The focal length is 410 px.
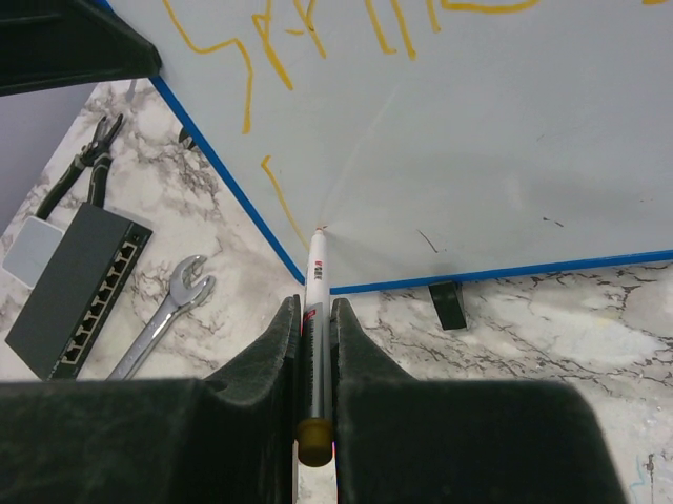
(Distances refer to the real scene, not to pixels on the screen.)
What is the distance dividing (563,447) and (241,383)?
0.06 m

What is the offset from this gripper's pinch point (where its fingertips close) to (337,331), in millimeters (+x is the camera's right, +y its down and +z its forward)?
(5, 1, -37)

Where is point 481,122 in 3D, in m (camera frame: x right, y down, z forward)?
(0.053, -0.050, 0.155)

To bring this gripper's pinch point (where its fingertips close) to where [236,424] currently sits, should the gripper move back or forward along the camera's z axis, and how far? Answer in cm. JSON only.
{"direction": "back", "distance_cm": 10.2}

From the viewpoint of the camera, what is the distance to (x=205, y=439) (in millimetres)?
45

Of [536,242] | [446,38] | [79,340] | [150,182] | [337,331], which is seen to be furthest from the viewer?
[150,182]

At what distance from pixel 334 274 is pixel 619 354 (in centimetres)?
14.8

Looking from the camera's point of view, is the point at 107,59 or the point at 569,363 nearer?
the point at 107,59

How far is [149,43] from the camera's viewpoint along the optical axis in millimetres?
162

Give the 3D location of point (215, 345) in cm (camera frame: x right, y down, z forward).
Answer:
(-9.3, 6.8, 30.8)

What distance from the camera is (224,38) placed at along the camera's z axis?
156 millimetres

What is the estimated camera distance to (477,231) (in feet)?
0.64

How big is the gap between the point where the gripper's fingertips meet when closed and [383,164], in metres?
0.07

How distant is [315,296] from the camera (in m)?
0.15

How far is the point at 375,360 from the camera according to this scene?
0.300ft

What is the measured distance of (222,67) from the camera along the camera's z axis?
165 mm

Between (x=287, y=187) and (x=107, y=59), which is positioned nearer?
(x=107, y=59)

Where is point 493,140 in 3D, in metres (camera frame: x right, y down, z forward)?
(0.060, -0.045, 0.159)

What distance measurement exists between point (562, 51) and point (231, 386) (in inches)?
5.46

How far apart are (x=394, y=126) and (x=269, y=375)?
4.67 inches

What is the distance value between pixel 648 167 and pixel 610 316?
80 millimetres

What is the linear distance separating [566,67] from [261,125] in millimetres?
119

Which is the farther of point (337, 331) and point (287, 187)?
point (287, 187)

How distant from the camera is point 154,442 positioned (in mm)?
34

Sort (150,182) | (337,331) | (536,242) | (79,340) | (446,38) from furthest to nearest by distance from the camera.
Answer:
(150,182)
(79,340)
(536,242)
(446,38)
(337,331)

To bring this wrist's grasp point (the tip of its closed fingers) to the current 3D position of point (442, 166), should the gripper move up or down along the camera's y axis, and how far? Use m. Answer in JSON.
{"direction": "up", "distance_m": 0.057}

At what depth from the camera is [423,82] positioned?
0.15m
